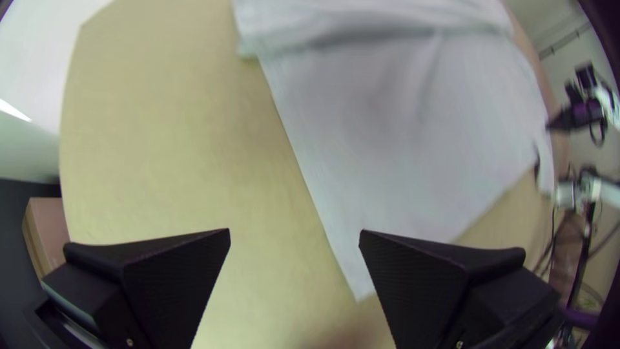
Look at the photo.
* **camera depth of the surface at (207, 58):** 207 mm
* **camera depth of the surface at (457, 74):** 230 mm
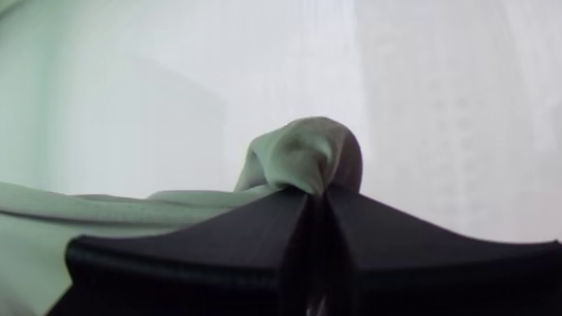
* **camera depth of the surface at (533, 48):** 419 mm
* **camera depth of the surface at (464, 57):** 453 mm
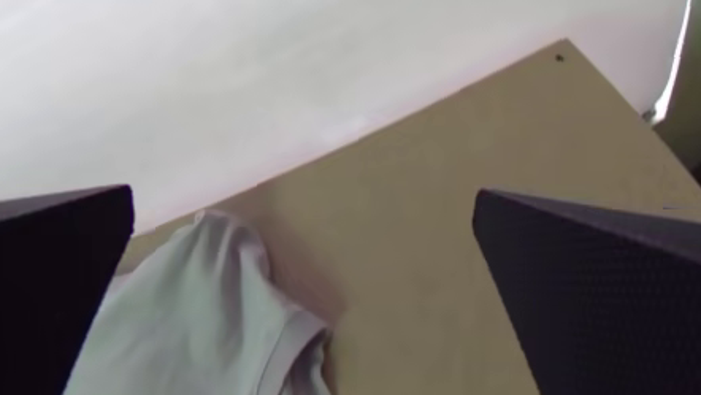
* **camera depth of the surface at (275, 200):** 459 mm
* **camera depth of the surface at (459, 172):** 424 mm
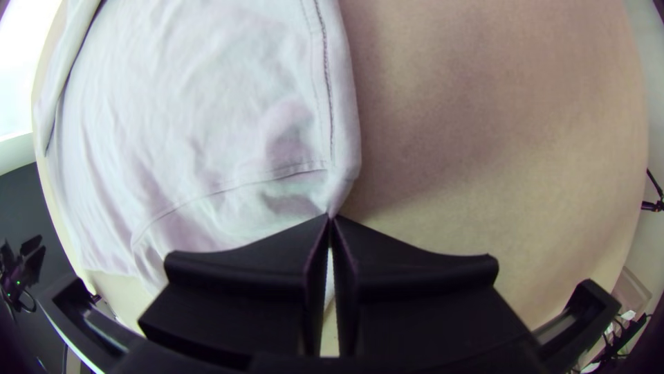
* **camera depth of the surface at (496, 65):** 85 mm
* **camera depth of the surface at (153, 17):** 106 mm
